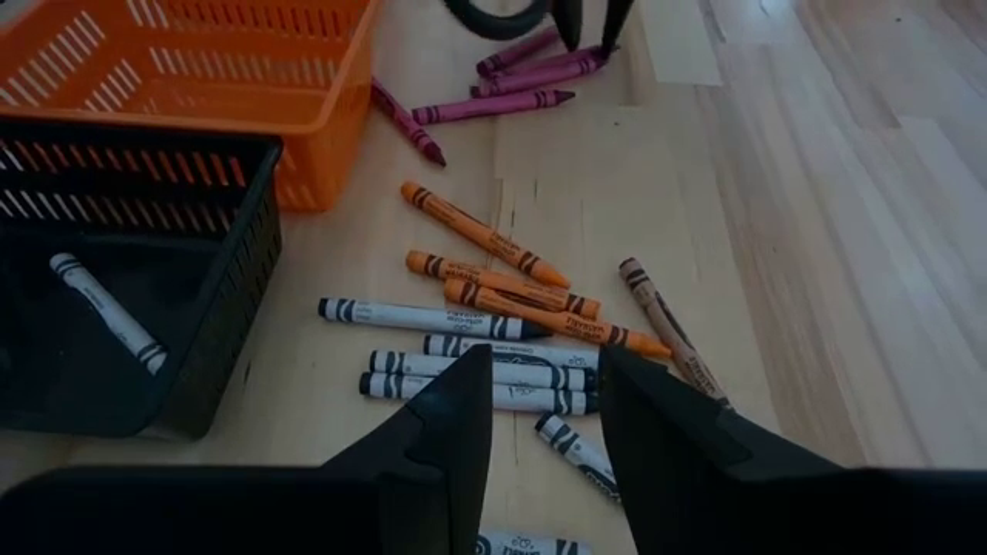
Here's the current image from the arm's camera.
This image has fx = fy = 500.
Input: If the white crayon at pixel (125, 326) were slid sideways to the nearer side edge of the photo, which edge would it reach, left or right?
A) right
B) left
Output: B
Input: In 'from the camera, the white crayon at pixel (125, 326) is on the ___ of the grey-white crayon at pixel (566, 441)', which option is incorrect, right or left?
A) left
B) right
Output: B
